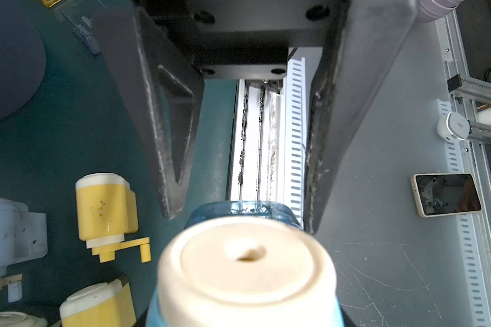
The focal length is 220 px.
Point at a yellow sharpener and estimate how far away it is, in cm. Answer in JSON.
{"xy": [106, 197], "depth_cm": 23.3}
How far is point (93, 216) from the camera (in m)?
0.226
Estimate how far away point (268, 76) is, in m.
0.122
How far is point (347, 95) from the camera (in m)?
0.074
